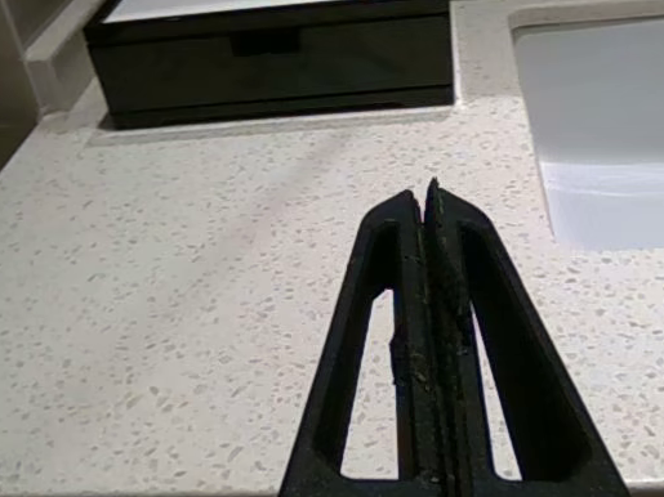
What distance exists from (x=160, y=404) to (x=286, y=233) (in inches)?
4.67

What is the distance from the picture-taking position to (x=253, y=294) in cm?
38.7

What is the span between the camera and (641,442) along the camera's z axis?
29.1 cm

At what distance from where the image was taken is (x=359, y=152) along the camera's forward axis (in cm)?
47.9

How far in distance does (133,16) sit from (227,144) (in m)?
0.095

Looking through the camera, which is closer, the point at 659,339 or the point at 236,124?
the point at 659,339

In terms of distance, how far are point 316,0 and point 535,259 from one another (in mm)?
209

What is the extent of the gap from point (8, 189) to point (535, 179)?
30.0cm

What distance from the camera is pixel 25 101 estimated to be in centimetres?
56.1

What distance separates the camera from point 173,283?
40.1cm

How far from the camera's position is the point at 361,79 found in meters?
0.506

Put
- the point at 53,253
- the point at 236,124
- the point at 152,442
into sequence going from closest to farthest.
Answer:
the point at 152,442 < the point at 53,253 < the point at 236,124

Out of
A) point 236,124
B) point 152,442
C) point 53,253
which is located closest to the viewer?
point 152,442

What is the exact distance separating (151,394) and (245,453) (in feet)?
0.180

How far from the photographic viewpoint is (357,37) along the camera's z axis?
492 mm

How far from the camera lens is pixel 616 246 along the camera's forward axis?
0.606 meters

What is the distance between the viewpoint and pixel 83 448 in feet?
1.068

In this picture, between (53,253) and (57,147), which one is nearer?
(53,253)

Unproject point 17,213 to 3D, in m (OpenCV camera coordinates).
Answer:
(-0.175, -0.020, 0.473)

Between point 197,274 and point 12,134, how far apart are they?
9.72 inches

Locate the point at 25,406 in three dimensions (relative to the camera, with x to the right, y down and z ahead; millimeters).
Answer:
(-127, 65, 349)

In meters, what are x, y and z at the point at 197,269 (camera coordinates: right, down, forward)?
(-0.065, 0.010, 0.408)

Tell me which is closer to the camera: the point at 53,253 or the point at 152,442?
the point at 152,442
